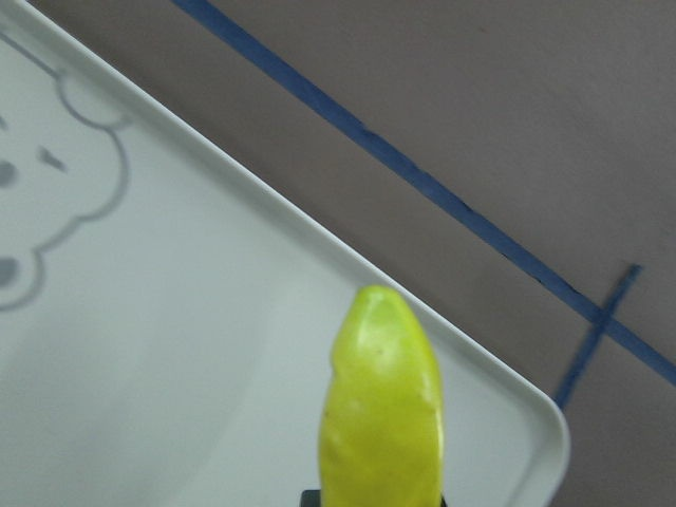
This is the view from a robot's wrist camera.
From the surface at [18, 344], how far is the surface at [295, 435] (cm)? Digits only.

12.7

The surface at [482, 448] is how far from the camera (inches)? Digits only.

10.3

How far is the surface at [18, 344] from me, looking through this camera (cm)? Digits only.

20.3

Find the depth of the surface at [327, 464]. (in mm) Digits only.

133

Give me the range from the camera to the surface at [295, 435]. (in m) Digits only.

0.237

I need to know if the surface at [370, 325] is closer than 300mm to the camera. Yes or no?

Yes

